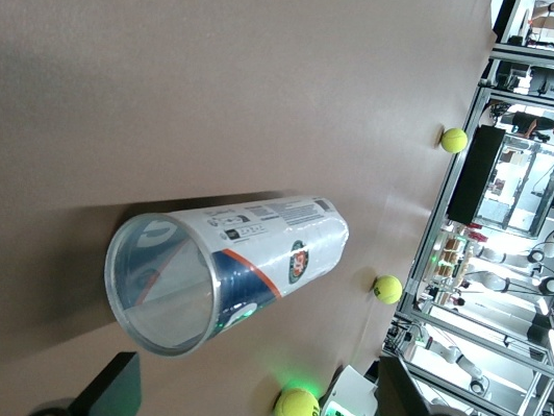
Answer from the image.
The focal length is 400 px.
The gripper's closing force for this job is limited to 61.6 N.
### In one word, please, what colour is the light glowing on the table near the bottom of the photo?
Green

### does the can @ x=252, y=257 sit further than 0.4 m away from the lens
no

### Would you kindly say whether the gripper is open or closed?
It is open.

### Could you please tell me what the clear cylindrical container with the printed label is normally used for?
It is normally used for storing and carrying tennis balls.

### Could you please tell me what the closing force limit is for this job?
The closing force limit is 61.6 N.

